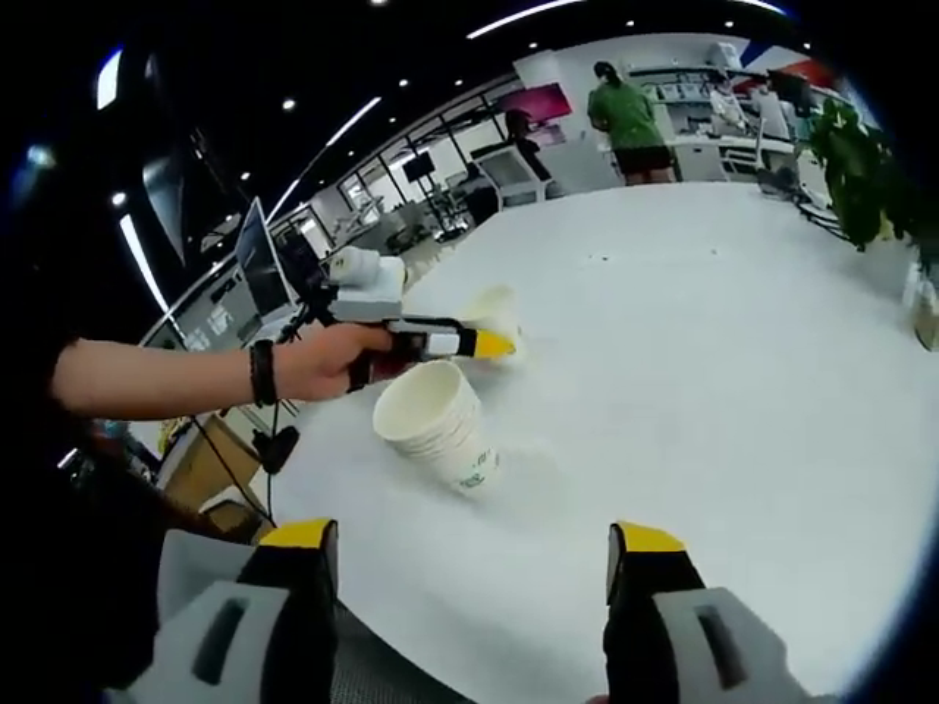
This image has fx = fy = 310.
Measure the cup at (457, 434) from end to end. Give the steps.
Actual size ≈ 11.2 cm
Edges: (394, 381), (497, 468)
Size in the image = √((497 - 394)² + (468 - 381)²) = 135 px
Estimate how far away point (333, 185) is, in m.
4.737
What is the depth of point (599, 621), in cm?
14.1
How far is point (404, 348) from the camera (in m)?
0.299
